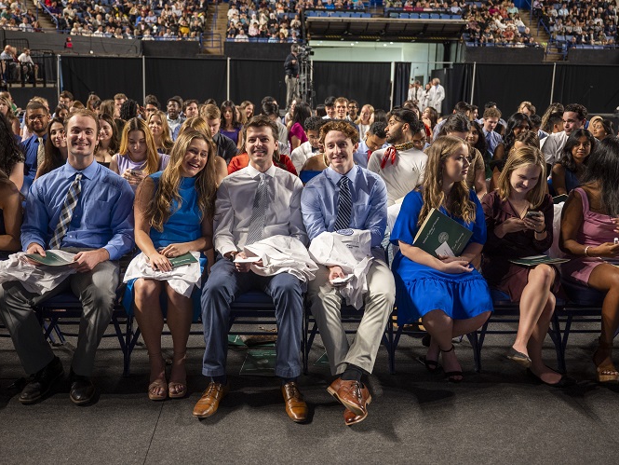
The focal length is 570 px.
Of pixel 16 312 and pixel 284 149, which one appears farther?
pixel 284 149

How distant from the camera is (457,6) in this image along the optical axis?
24.0m

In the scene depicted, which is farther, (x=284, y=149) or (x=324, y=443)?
(x=284, y=149)

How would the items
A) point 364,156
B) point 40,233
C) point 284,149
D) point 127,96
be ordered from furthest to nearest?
1. point 127,96
2. point 284,149
3. point 364,156
4. point 40,233

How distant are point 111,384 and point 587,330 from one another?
3.15m

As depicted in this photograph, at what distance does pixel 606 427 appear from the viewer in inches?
115

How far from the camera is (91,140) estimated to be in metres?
3.43

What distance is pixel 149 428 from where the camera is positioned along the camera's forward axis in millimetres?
2846

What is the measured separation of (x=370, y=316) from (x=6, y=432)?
194 centimetres

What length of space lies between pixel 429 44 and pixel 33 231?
24588 millimetres

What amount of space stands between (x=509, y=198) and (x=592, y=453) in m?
1.56

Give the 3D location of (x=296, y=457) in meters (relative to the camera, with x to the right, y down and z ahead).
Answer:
(-0.06, 1.04, 2.62)

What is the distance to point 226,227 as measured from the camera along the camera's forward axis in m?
3.47

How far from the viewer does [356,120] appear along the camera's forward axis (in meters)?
9.92

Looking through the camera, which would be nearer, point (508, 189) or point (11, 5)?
point (508, 189)

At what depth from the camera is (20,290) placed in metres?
3.07

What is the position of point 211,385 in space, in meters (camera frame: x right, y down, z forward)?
(-0.53, 0.83, 3.07)

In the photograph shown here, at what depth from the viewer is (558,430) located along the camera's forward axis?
2889mm

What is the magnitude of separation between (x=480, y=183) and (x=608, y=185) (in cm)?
117

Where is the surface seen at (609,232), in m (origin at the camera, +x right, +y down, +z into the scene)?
(1.88, 0.00, 3.59)

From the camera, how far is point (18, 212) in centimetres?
338

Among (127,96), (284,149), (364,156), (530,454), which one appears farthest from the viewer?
(127,96)

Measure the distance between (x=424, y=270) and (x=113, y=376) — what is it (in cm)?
198
